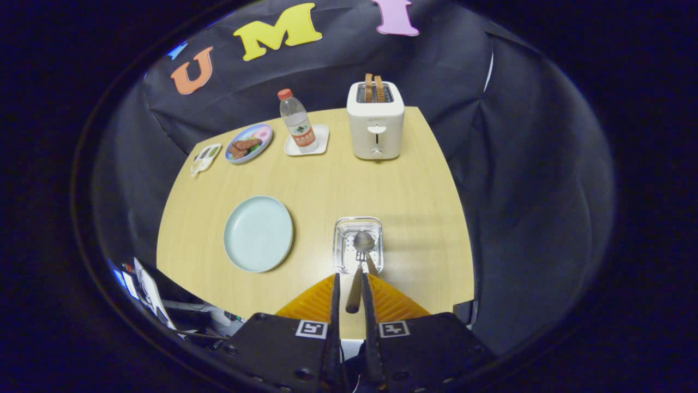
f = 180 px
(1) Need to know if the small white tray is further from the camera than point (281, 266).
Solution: yes
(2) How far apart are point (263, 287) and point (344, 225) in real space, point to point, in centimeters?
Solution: 26.0 centimetres
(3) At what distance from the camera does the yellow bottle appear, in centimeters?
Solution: can't see any yellow bottle
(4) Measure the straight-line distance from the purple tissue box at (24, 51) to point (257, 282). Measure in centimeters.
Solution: not in view
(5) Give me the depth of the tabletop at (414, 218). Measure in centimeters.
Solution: 37.3 centimetres
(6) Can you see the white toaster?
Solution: yes
